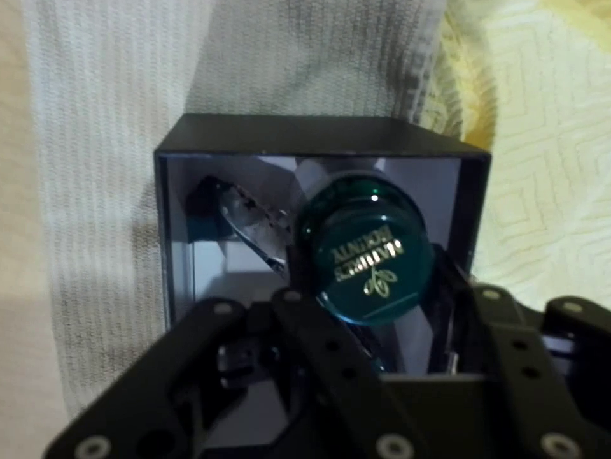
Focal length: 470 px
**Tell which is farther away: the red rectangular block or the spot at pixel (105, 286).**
Red rectangular block not visible

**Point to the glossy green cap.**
(372, 264)

